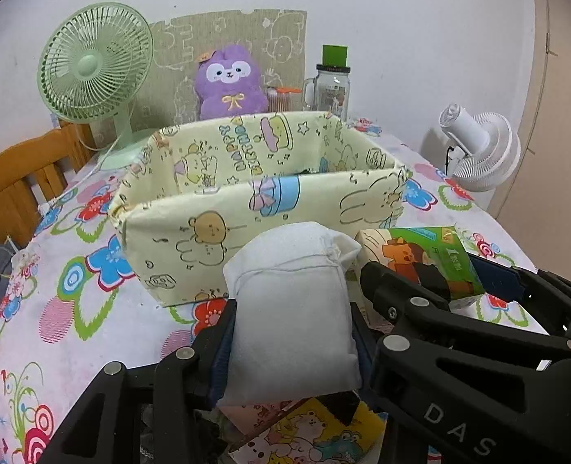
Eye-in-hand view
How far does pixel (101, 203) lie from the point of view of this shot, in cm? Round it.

30 centimeters.

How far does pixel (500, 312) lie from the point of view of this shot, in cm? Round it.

17 centimeters.

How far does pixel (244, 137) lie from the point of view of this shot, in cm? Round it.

25 centimeters.

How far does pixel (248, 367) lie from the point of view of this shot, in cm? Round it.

9 centimeters.

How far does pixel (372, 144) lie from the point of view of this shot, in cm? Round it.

19 centimeters.

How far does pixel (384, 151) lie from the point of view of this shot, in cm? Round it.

17 centimeters.

